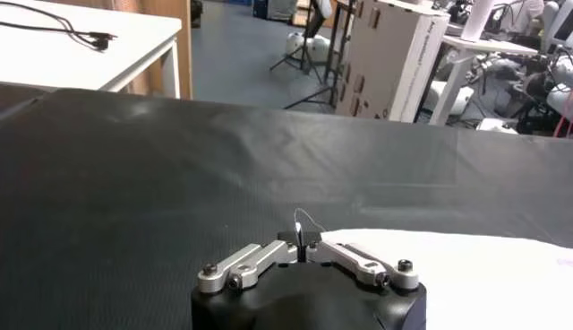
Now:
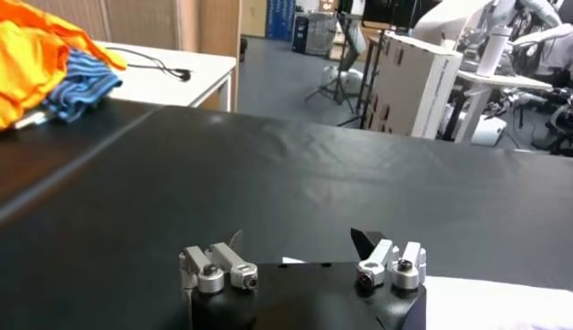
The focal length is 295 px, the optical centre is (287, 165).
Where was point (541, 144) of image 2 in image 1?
[504, 111]
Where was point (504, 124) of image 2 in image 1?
[472, 92]
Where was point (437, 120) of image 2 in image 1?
[419, 93]
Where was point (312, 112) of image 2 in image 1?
[277, 83]
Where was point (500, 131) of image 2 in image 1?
[468, 99]
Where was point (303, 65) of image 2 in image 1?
[265, 32]
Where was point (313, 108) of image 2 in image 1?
[279, 78]
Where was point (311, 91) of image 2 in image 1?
[275, 60]
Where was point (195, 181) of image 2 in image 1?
[77, 247]
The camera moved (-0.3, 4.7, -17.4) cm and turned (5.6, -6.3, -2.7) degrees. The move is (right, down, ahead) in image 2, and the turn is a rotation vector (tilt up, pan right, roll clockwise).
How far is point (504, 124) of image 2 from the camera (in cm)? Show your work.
Same point in image 1: (472, 92)
Lens distortion: small
With the camera's turn undone = (472, 92) rotated by (-5.6, 6.3, 2.7) degrees = (519, 127)
Shift in x = 519 - 504 = 15 px
Pixels from centre = 519 - 287 = 232 px
Depth = (focal length * move right - pixels from centre * move ahead) / shift = (295 * (-0.3) - 232 * (-17.4)) / 15 = (-88.5 - (-4036.8)) / 15 = 3948.3 / 15 = 263.2 cm
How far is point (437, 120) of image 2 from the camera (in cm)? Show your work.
Same point in image 1: (419, 93)
Lens distortion: small
With the camera's turn undone = (419, 93) rotated by (-5.6, 6.3, 2.7) degrees = (460, 127)
Shift in x = 460 - 437 = 23 px
Pixels from centre = 460 - 287 = 173 px
Depth = (focal length * move right - pixels from centre * move ahead) / shift = (295 * (-0.3) - 173 * (-17.4)) / 23 = (-88.5 - (-3010.2)) / 23 = 2921.7 / 23 = 127.0 cm
